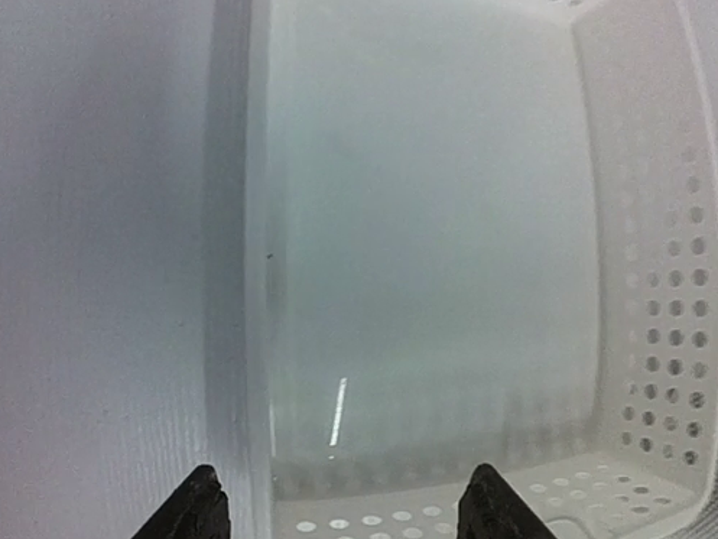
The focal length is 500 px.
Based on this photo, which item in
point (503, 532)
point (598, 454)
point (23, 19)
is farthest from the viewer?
point (598, 454)

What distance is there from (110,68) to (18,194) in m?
0.075

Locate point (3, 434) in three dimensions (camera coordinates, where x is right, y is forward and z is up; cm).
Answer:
(-17.0, 18.6, -8.2)

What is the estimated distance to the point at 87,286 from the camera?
7.85 inches

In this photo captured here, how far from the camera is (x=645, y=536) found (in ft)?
0.559

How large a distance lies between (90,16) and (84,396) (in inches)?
7.30

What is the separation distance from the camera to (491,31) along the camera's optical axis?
0.823 ft

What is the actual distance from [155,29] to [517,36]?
0.200 meters

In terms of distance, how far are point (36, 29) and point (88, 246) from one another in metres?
0.119

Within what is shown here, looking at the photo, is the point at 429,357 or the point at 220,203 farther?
the point at 429,357

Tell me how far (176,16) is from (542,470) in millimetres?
307

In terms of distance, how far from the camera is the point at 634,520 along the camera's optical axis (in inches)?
7.06

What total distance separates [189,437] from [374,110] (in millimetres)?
178

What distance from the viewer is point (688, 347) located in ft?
0.666

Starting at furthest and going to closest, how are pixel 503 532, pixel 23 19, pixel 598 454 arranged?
pixel 598 454 → pixel 23 19 → pixel 503 532

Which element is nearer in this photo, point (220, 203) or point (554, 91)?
point (220, 203)

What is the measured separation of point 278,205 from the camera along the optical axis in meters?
0.221

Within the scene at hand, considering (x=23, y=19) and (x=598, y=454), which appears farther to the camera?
(x=598, y=454)

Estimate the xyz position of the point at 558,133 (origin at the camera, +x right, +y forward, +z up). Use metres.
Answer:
(0.114, 0.259, 0.076)

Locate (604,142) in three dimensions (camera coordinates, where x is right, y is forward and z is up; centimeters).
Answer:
(14.3, 25.5, 7.2)

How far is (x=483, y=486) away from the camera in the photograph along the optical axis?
0.086 m

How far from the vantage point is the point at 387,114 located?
9.23 inches

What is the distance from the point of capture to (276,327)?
22.0 cm
